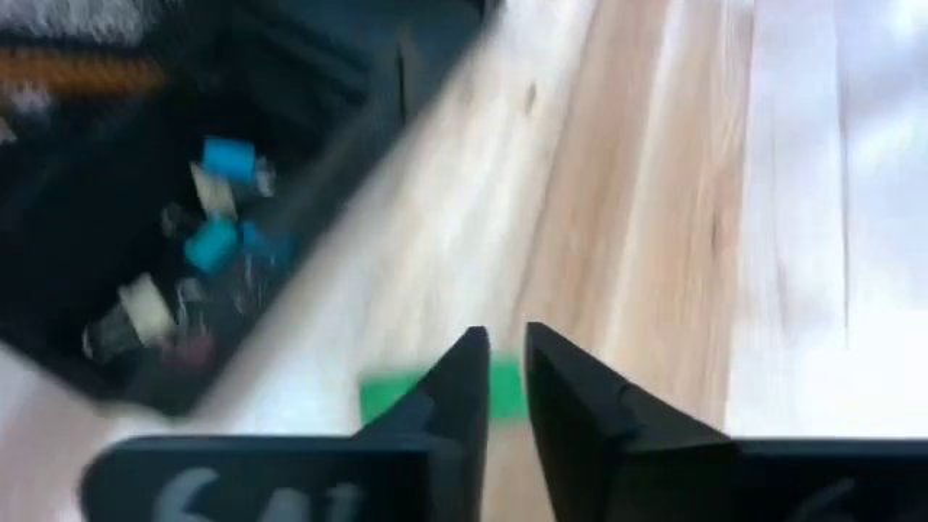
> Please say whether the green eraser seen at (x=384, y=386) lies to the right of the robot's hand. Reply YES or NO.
NO
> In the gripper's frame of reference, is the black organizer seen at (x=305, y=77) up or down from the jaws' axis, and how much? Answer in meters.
up 0.061 m
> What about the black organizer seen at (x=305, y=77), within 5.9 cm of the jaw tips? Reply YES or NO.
NO
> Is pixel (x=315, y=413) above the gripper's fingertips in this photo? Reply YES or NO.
NO
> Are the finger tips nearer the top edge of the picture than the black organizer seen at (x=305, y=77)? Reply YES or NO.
NO
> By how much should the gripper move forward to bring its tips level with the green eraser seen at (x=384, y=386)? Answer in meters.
0.026 m
